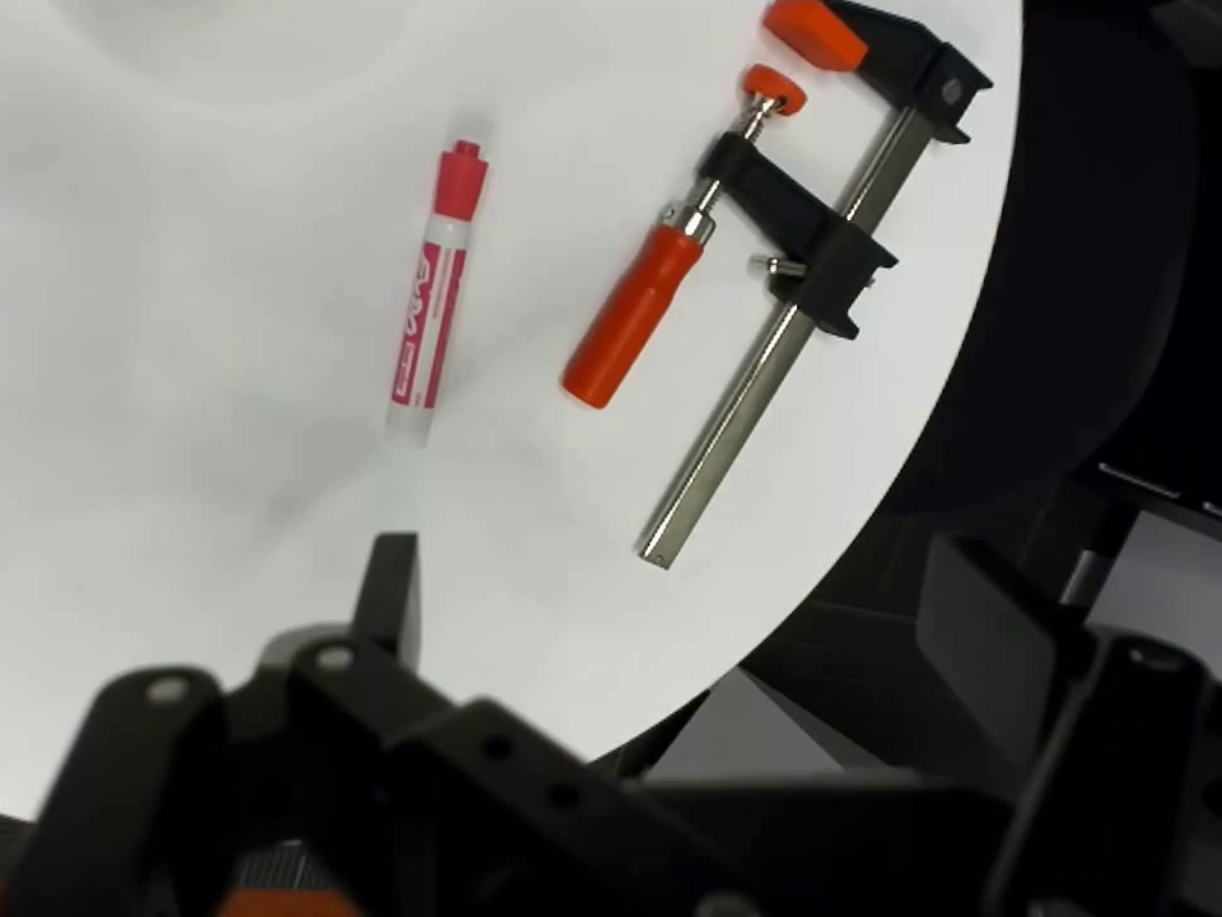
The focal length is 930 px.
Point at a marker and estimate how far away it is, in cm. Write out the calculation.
Location: (432, 303)
Edges: (403, 438), (468, 141)
Apparent size = sqrt((468 - 403)^2 + (438 - 141)^2) = 304 px
True size ≈ 12.2 cm
Distance from the camera = focal length * true size / apparent size = 930 * 12.2 / 304 = 37.3 cm
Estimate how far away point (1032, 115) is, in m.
0.739
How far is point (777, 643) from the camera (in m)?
1.350
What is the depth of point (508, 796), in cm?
8.4
